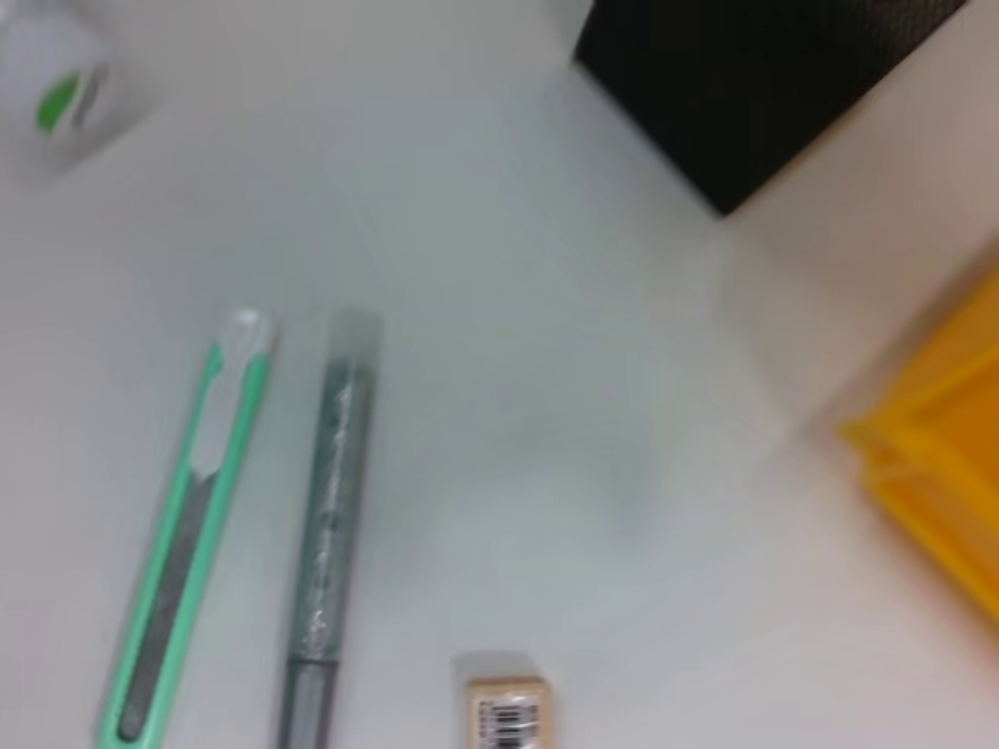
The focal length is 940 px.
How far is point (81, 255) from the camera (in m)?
0.27
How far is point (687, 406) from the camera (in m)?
0.28
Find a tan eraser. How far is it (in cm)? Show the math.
Pixel: (508, 709)
Edges: (469, 713), (551, 713)
Apparent span = 551 − 469 = 82 px
Actual span ≈ 2.2 cm
Depth = focal length × actual span ÷ apparent span = 940 × 2.2 ÷ 82 = 25.2 cm
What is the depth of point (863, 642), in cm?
28.0
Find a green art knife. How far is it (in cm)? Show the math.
Pixel: (234, 381)
Edges: (159, 524), (217, 541)
Apparent span = √((217 − 159)² + (541 − 524)²) = 60 px
Actual span ≈ 1.6 cm
Depth = focal length × actual span ÷ apparent span = 940 × 1.6 ÷ 60 = 25.1 cm
